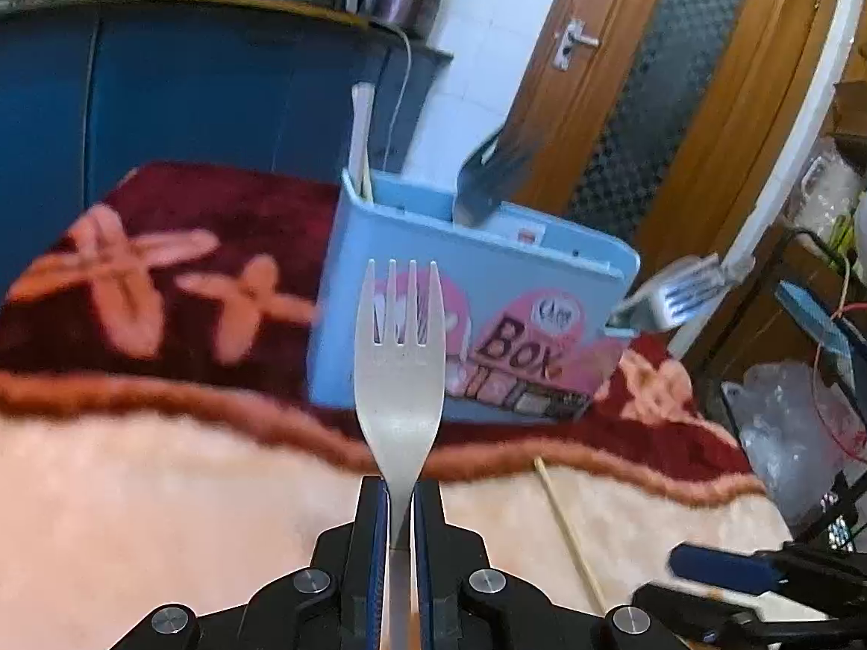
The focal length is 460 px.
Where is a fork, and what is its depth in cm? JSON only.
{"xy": [399, 380], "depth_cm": 12.9}
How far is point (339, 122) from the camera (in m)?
1.05
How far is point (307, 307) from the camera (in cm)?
29.5
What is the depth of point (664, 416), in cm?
37.2
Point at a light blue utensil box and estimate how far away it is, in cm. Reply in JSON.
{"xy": [532, 286], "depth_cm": 21.2}
